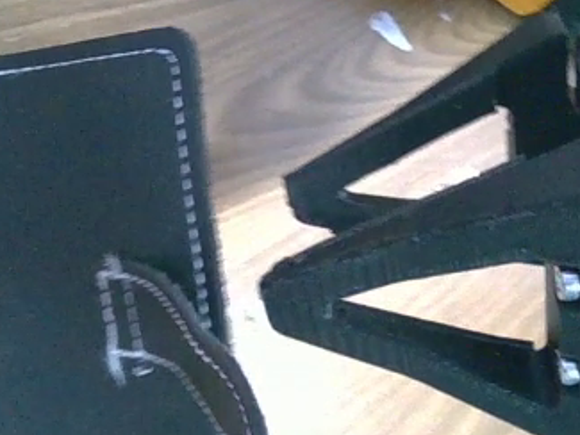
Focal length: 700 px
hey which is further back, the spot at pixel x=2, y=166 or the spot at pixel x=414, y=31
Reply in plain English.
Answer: Looks like the spot at pixel x=414, y=31.
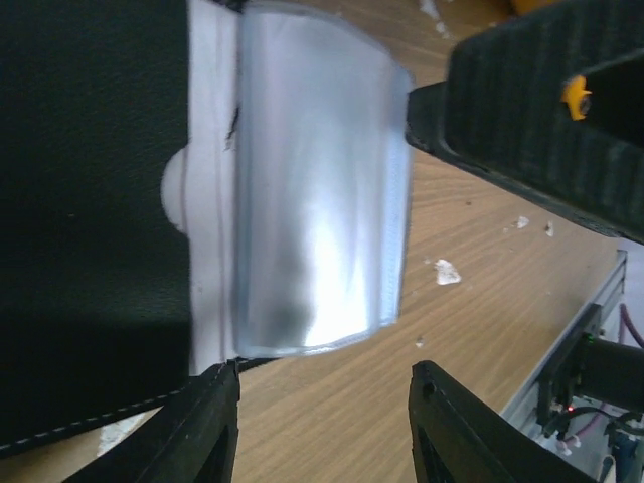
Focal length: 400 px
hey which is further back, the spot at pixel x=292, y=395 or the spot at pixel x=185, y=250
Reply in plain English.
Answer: Looks like the spot at pixel x=292, y=395.
